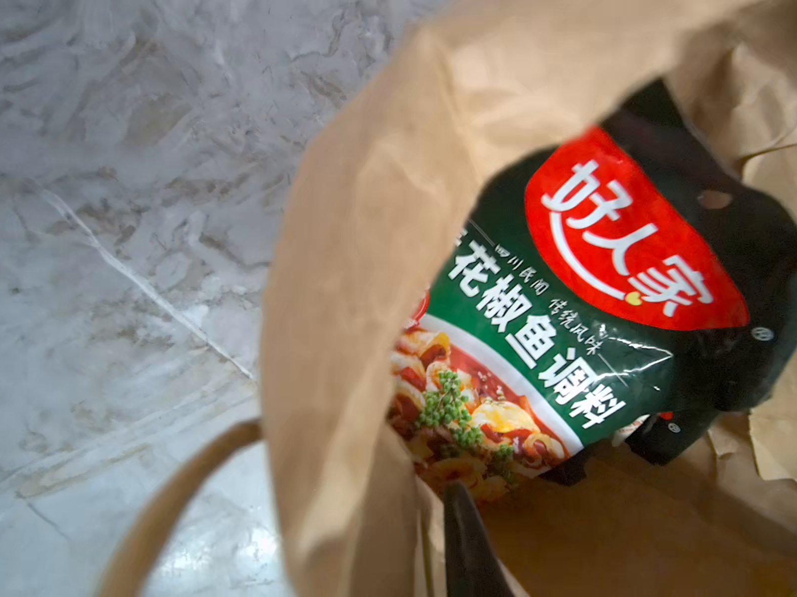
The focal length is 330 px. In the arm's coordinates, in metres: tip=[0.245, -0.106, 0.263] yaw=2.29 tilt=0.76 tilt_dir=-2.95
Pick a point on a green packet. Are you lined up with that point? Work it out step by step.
Green packet: pixel (554, 319)
Going straight down, the gripper lands at: (431, 497)
Error right in the picture ≈ 0.076 m
Error up in the picture ≈ 0.055 m
Picture right, in the arm's axes = (cos(yaw), sin(yaw)) = (cos(2.29), sin(2.29)) = (-0.659, 0.752)
Picture up, in the arm's axes = (-sin(yaw), cos(yaw)) = (-0.752, -0.659)
Move = error right × picture right + error up × picture up = 0.076 × (-0.659, 0.752) + 0.055 × (-0.752, -0.659) = (-0.091, 0.021) m
Target = tip + move = (0.245, -0.106) + (-0.091, 0.021) = (0.154, -0.085) m
Length of the move = √((-0.091)² + 0.021²) = 0.093 m
Lined up (within 0.02 m)? 0.093 ≥ 0.02, so no
